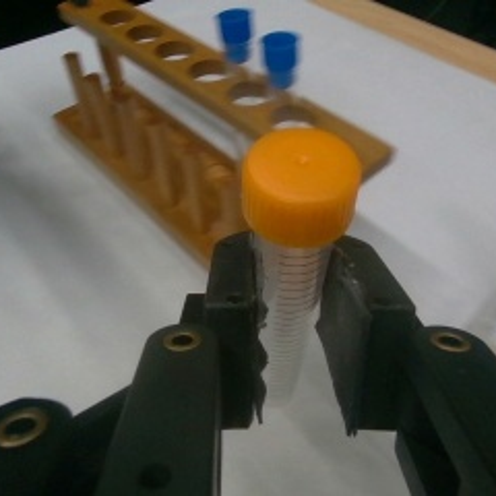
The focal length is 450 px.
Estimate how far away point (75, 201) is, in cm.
29.7
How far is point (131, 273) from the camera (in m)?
0.258
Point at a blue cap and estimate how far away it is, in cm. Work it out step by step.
Position in the image: (277, 42)
Edge pixels: (280, 32), (280, 87)
Size in pixels = 87 - 32 = 55 px
Actual size: about 2.2 cm
Distance from the camera = focal length * actual size / size in pixels = 450 * 2.2 / 55 = 18.0 cm
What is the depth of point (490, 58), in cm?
45.2
